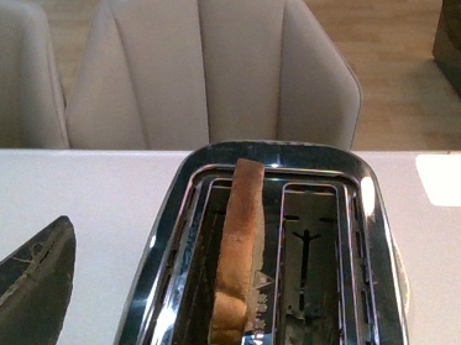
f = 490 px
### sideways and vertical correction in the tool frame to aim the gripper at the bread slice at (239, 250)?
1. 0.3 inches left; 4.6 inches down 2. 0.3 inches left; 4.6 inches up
1.

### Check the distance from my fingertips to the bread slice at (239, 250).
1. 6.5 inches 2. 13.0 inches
1.

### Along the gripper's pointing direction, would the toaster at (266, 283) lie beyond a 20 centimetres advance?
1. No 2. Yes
1.

